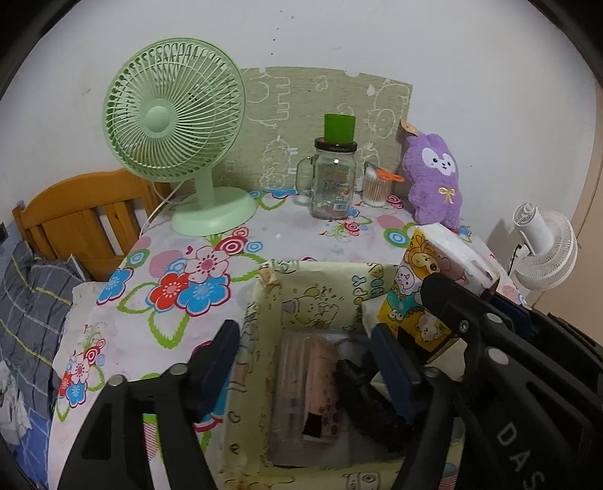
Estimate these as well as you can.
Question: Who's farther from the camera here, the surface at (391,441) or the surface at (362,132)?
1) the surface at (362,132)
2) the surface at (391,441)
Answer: 1) the surface at (362,132)

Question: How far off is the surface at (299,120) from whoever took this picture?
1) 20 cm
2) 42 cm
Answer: 2) 42 cm

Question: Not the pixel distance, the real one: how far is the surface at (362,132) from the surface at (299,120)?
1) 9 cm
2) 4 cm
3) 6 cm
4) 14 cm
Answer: 4) 14 cm

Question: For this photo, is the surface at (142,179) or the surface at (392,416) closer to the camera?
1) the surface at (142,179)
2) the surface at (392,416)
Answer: 2) the surface at (392,416)

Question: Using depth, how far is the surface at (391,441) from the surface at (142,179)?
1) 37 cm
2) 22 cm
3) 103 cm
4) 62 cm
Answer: 4) 62 cm

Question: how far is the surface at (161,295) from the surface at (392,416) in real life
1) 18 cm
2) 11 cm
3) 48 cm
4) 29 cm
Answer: 4) 29 cm

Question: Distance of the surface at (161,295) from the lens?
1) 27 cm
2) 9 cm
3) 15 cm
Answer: 1) 27 cm

